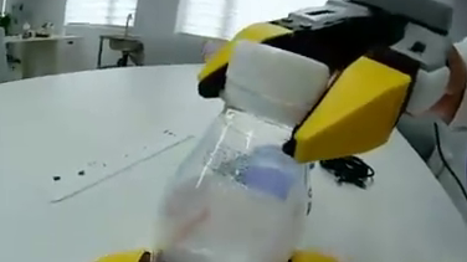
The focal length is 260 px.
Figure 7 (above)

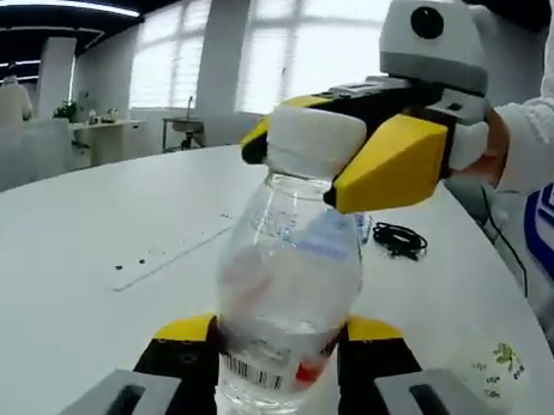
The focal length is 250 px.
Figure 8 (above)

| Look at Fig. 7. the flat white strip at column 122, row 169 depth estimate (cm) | 32.4 |
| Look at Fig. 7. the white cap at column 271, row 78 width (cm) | 2.8 |
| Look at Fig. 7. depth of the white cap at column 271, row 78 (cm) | 7.1 |
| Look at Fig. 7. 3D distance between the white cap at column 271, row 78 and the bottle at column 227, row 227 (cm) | 4.5 |
